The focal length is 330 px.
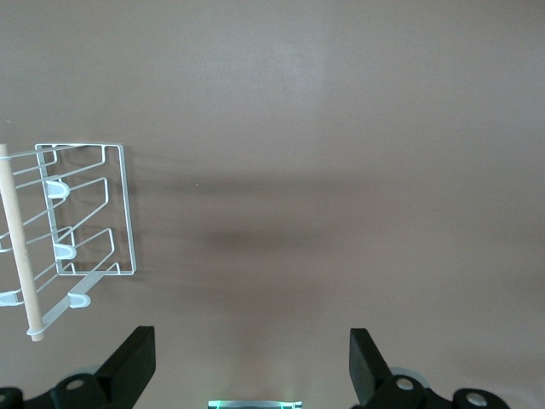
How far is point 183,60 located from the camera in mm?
490

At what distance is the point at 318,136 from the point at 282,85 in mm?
97

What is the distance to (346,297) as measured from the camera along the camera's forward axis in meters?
0.612

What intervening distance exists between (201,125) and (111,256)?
11.09 inches

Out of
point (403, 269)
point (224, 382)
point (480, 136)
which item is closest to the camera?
point (480, 136)

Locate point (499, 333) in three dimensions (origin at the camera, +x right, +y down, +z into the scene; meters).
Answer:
(0.441, 0.246, 0.643)

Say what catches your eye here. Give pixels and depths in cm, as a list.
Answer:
- rack (86, 221): 55.8 cm

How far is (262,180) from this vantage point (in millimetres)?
545

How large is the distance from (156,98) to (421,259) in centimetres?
52.6

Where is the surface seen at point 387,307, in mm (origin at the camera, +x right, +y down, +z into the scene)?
(211, 187, 620)

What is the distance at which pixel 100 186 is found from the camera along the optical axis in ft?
1.774

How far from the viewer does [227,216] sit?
1.845 feet

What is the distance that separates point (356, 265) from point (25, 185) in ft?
1.849

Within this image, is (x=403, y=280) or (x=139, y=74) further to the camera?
(x=403, y=280)

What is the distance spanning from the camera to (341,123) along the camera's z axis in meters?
0.522

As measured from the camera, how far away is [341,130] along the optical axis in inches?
20.68

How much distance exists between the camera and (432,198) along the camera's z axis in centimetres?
56.1

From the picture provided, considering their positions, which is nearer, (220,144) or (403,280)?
(220,144)
